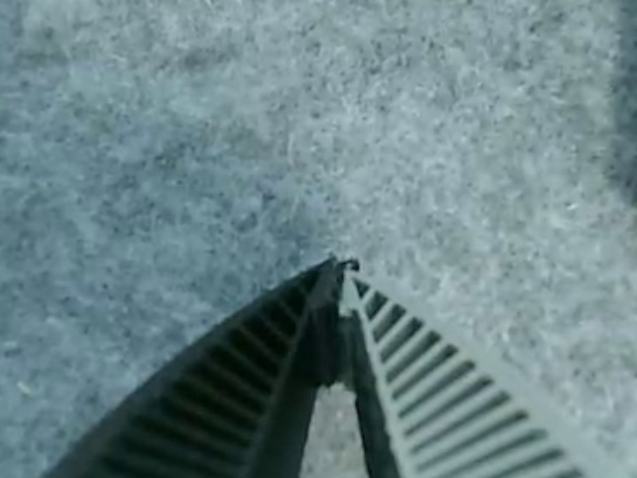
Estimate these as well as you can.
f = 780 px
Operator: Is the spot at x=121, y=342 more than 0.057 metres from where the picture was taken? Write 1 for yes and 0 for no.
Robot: 1
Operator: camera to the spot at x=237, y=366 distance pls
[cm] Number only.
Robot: 10.4
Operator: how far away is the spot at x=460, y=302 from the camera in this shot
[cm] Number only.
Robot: 13.5
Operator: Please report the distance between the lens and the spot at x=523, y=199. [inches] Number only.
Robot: 5.3
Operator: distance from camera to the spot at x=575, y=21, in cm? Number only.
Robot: 13.2
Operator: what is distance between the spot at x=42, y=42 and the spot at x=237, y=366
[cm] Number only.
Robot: 7.0
